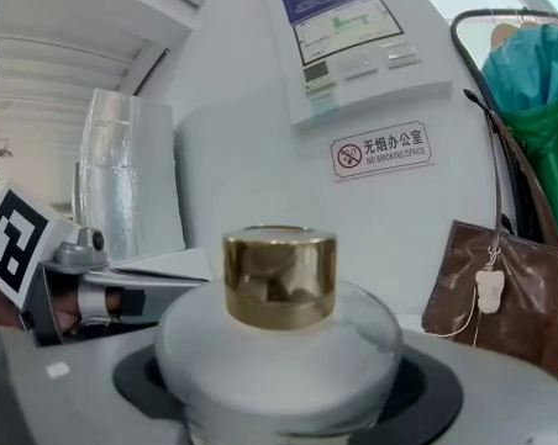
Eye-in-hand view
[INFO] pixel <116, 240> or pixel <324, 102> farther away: Pixel <116, 240>
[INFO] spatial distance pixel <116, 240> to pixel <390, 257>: 81.5 centimeters
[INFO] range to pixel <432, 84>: 29.3 centimeters
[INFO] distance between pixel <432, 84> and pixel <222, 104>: 69.4 centimeters
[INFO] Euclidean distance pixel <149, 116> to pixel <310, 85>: 65.4 centimeters
